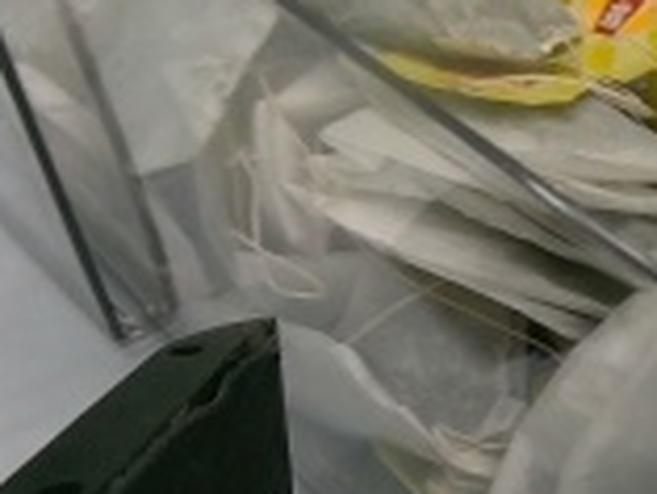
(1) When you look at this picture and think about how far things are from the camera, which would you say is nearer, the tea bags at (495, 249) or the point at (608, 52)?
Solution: The tea bags at (495, 249).
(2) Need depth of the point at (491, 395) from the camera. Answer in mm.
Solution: 117 millimetres.
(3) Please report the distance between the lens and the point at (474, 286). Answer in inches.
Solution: 4.5 inches.
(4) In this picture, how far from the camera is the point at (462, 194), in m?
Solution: 0.115 metres.
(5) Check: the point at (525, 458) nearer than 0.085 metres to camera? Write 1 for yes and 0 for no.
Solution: 0
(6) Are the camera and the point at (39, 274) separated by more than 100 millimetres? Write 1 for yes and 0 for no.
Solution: 1
